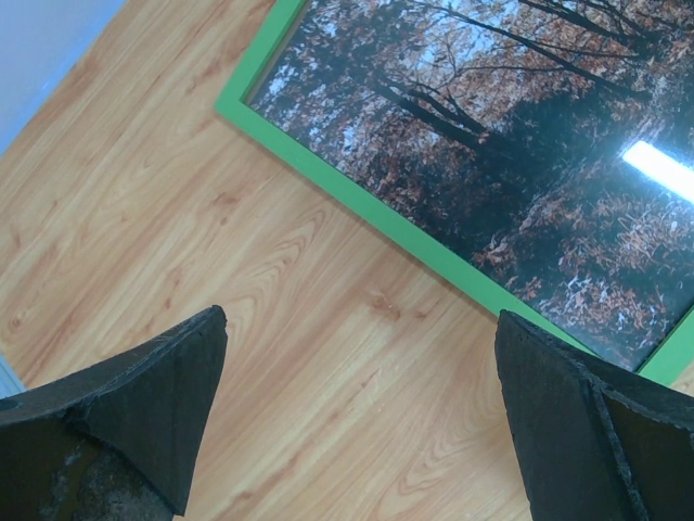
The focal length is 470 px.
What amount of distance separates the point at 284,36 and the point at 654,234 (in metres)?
0.36

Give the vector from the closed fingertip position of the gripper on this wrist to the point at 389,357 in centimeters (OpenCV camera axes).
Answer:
(3.3, 6.3, 24.5)

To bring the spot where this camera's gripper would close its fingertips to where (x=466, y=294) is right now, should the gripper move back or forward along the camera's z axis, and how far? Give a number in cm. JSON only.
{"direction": "forward", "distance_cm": 23.4}

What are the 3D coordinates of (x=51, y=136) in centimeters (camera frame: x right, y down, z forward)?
(-31.6, -13.3, 50.9)

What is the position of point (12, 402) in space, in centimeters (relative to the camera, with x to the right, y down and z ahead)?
(-5.6, 2.4, 7.9)

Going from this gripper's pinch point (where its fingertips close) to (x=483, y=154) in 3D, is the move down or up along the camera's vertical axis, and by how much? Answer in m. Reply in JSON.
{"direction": "up", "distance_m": 0.105}

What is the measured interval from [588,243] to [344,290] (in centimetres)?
20.0

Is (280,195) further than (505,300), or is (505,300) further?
(280,195)

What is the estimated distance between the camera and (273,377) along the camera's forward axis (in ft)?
1.38

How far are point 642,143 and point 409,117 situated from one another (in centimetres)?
18.2

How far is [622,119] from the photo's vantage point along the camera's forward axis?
1.159 feet

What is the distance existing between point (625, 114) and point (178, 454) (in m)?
0.39

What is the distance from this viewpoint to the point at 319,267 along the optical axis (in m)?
0.42

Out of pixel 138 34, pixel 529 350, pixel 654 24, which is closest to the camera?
pixel 529 350

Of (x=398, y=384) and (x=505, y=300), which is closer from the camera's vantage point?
(x=505, y=300)

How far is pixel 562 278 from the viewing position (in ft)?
1.16

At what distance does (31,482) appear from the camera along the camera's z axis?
62mm

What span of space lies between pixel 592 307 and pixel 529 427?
0.883 ft

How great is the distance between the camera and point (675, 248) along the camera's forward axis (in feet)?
1.10

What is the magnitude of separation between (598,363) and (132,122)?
1.634 ft

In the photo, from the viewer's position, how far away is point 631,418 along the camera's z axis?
0.07 meters

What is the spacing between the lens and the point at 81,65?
507mm

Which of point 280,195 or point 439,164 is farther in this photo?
point 280,195

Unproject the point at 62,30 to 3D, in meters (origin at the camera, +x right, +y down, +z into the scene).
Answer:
(-0.287, -0.232, 0.481)

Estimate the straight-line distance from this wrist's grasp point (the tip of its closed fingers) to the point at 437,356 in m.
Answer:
0.25

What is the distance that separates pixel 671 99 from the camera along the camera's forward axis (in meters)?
0.35

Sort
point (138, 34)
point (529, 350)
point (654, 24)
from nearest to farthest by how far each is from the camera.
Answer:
point (529, 350) → point (654, 24) → point (138, 34)
